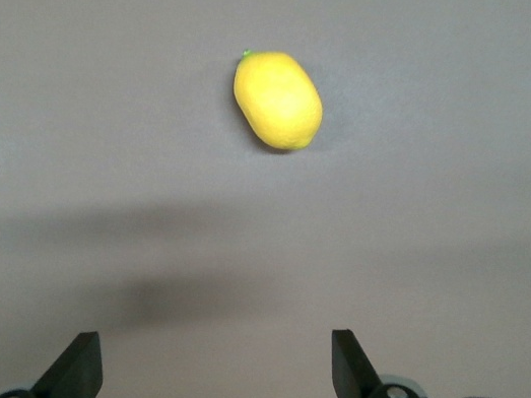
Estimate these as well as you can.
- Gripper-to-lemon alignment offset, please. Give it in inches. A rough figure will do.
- right 1 inch, up 5 inches
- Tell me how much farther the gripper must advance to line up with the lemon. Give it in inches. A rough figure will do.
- about 6 inches
